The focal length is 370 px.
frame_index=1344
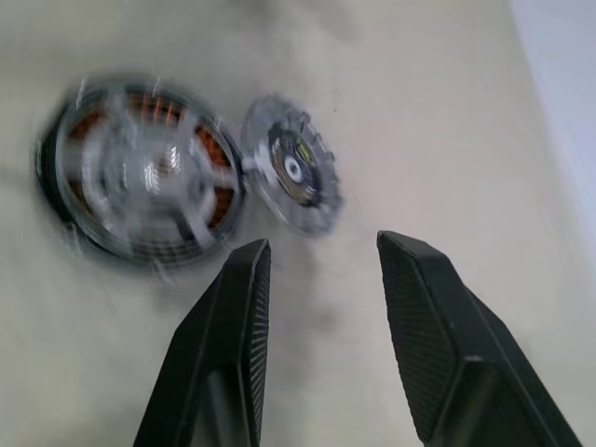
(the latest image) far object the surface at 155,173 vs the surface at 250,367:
surface at 155,173
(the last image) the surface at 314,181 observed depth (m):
0.233
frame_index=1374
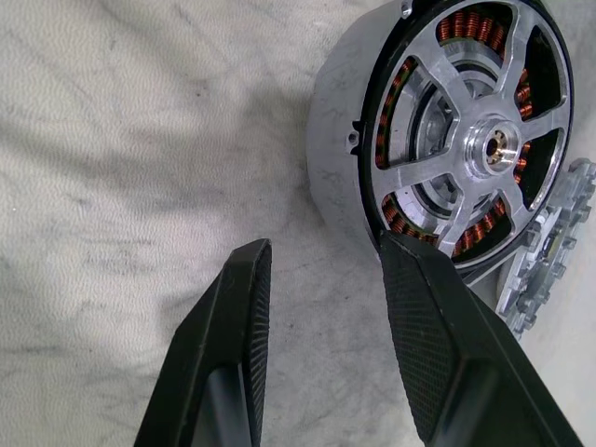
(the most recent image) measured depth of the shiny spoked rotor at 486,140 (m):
0.115
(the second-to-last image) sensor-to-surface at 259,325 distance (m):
0.072
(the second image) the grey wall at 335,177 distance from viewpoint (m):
0.106
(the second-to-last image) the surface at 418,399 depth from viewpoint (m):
0.072
